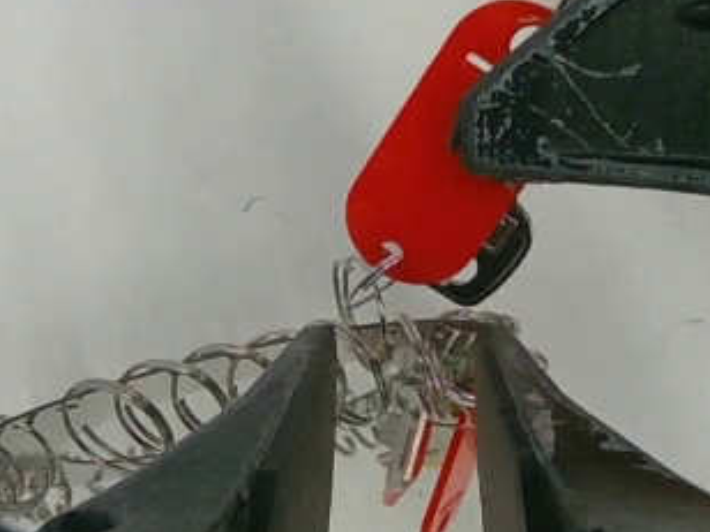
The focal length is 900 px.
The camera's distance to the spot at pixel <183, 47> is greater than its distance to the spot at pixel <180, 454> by 31.1 cm.
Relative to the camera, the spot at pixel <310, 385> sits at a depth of 11.8 cm.
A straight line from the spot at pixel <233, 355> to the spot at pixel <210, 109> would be 11.3 cm long.
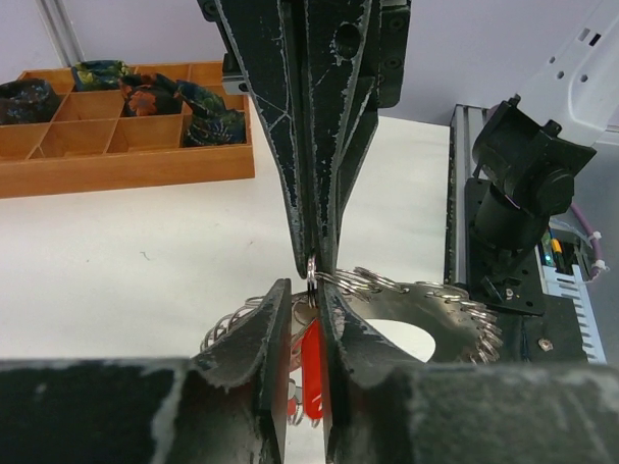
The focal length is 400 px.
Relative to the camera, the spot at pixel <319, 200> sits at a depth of 13.3 cm.
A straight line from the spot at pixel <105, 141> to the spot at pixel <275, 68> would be 49.8 cm long.
